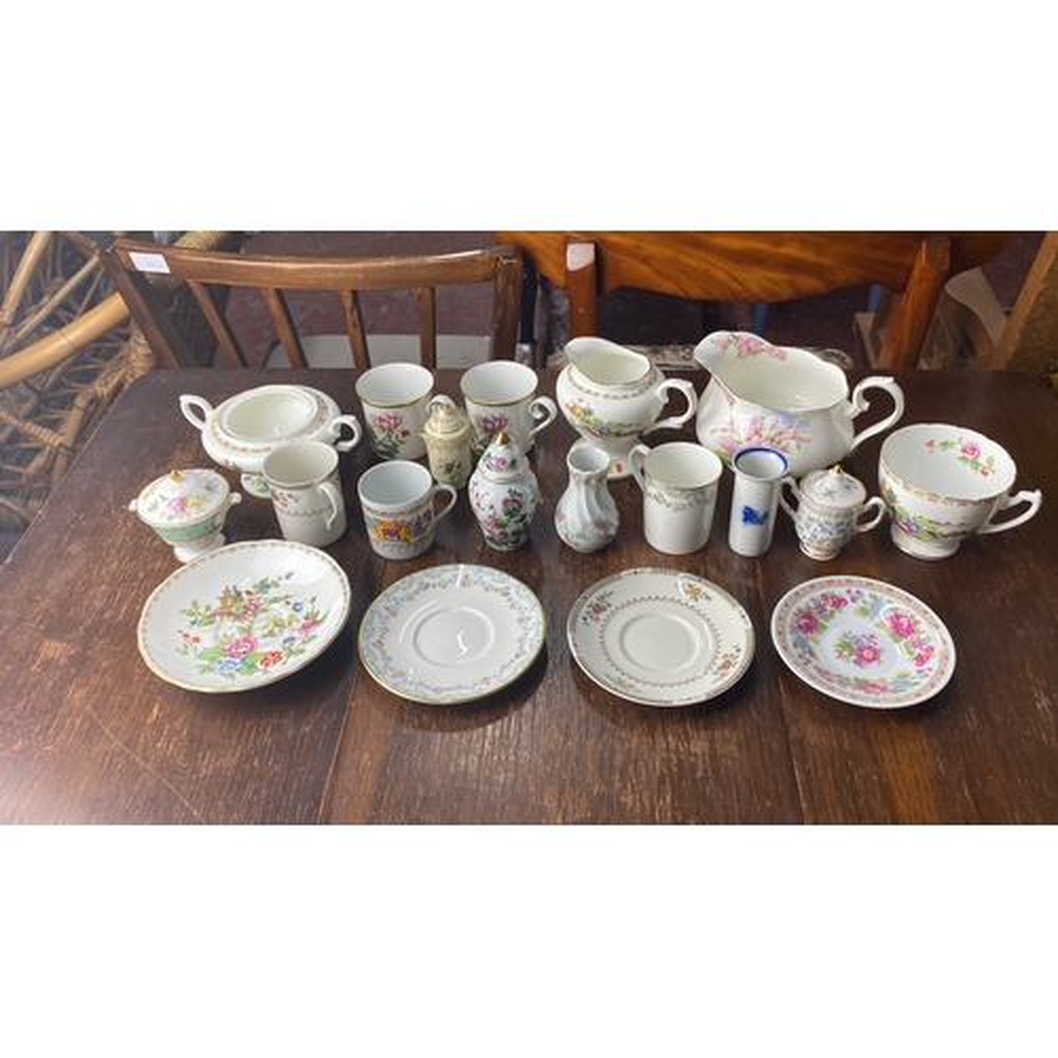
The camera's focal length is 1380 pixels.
depth of point <959, 726>
Answer: 823 millimetres.
How far does the pink floral plate @ <244, 616> lie from the point of view of this shot?
Answer: 905 millimetres.
In this picture, how far from the camera is point <614, 604>?
Answer: 897 millimetres.
How far is the floral patterned teacup @ <946, 487> from me, looking through this camera?
Answer: 963 millimetres.
